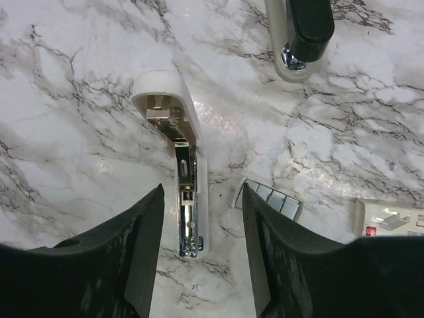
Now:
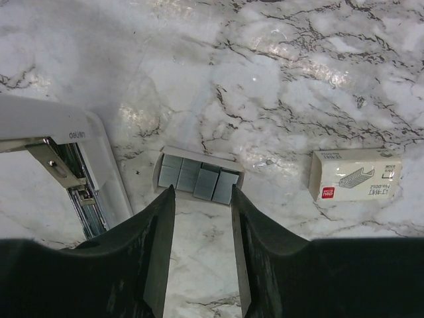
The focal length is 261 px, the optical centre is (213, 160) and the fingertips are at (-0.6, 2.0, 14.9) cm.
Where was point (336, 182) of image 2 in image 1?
[377, 223]
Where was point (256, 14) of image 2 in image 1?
[318, 100]
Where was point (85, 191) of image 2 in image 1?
[188, 194]
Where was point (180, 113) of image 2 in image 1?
[260, 155]
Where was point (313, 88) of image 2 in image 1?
[356, 151]
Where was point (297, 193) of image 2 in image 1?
[343, 234]
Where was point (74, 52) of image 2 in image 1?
[203, 108]
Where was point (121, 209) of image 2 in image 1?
[204, 222]
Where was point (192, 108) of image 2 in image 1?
[269, 153]
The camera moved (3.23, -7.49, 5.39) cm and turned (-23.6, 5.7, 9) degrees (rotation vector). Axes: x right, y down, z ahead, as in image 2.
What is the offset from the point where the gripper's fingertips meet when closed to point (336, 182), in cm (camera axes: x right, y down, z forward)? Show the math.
Match in image 1: (377, 223)
Lens distortion: small
Without the rotation = (377, 223) rotated by (23.6, -5.7, -9) degrees = (343, 90)
Shift in y = 90 - 182 = -92 px
Pixels from centre = 90 - 160 = -70 px
Depth = (focal length * move down - pixels from centre * move ahead) / shift = (261 * (-7.49) - (-70) * 5.39) / (-92) = (-1954.89 - (-377.3)) / (-92) = -1577.59 / (-92) = 17.1 cm
Right of the camera = (x - centre x) * depth / focal length = (336 - 213) * 17.1 / 261 = 8.1 cm
Down from the camera = (y - centre y) * depth / focal length = (182 - 160) * 17.1 / 261 = 1.4 cm
Offset = (right, down, depth) - fingertips = (8.1, 1.4, 17.1) - (-0.6, 2.0, 14.9) = (8.7, -0.6, 2.2) cm
Is that point where the fingertips would close? no
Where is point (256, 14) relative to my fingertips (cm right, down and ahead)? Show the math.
Match in image 1: (318, 100)
Lens distortion: small
Without the rotation = (318, 100) rotated by (23.6, -5.7, -9) degrees = (286, -46)
Shift in y = -46 - 14 = -60 px
Pixels from centre = -46 - 160 = -206 px
Depth = (focal length * move down - pixels from centre * move ahead) / shift = (261 * (-7.49) - (-206) * 5.39) / (-60) = (-1954.89 - (-1110.34)) / (-60) = -844.55 / (-60) = 14.1 cm
Right of the camera = (x - centre x) * depth / focal length = (256 - 213) * 14.1 / 261 = 2.3 cm
Down from the camera = (y - centre y) * depth / focal length = (14 - 160) * 14.1 / 261 = -7.9 cm
Offset = (right, down, depth) - fingertips = (2.3, -7.9, 14.1) - (-0.6, 2.0, 14.9) = (2.9, -9.9, -0.8) cm
Is that point where the fingertips would close? no
